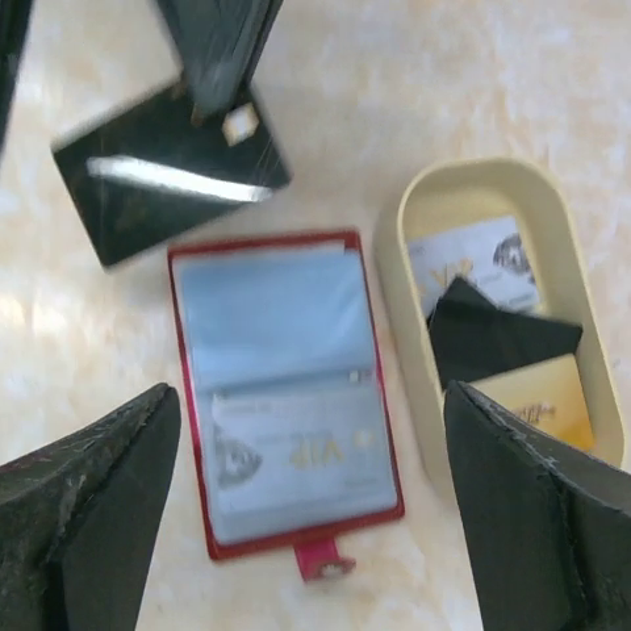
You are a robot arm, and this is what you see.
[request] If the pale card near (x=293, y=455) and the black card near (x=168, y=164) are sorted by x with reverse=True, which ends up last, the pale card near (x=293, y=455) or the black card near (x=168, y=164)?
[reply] The black card
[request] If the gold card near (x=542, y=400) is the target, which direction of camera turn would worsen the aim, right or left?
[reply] Left
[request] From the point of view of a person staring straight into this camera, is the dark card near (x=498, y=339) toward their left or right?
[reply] Left
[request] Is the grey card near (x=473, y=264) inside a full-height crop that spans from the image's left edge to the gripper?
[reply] No
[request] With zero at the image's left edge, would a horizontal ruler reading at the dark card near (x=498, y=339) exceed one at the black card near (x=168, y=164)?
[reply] Yes
